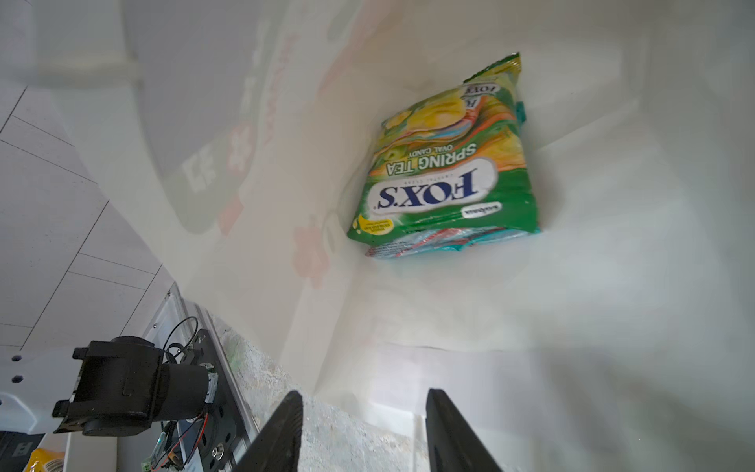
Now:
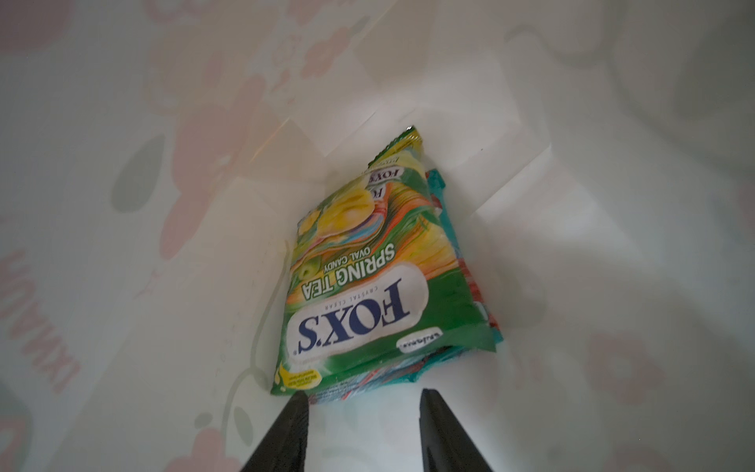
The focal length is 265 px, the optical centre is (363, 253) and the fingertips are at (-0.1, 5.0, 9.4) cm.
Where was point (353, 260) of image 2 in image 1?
[435, 152]
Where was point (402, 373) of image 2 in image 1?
[451, 243]
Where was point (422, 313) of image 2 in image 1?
[488, 193]
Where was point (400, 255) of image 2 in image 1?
[480, 152]
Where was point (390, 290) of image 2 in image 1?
[464, 176]
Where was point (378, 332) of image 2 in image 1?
[447, 203]
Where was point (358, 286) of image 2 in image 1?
[436, 172]
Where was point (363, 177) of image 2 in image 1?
[459, 88]
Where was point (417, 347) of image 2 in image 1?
[477, 215]
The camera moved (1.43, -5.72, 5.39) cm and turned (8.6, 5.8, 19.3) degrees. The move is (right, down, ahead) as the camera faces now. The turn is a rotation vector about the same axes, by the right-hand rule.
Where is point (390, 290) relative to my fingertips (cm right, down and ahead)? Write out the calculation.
Match in image 1: (464, 176)
Lens distortion: small, but non-square pixels can throw off triangulation
Estimated depth: about 15.8 cm
Right of the camera: about 1.6 cm
Down from the camera: about 2.0 cm
From the fingertips = (right, down, depth) - fingertips = (1.6, 2.0, 15.8) - (-0.1, 5.0, 9.4) = (1.7, -3.0, 6.4) cm
Would closing now pinch that exact spot? no
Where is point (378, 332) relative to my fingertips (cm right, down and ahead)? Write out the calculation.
Match in image 1: (447, 203)
Lens distortion: small, but non-square pixels can throw off triangulation
Estimated depth: about 15.1 cm
Right of the camera: about 0.9 cm
Down from the camera: about 4.2 cm
From the fingertips = (right, down, depth) - fingertips = (0.9, 4.2, 15.1) - (-0.1, 5.0, 9.4) = (1.0, -0.8, 5.7) cm
Would closing now pinch that exact spot? no
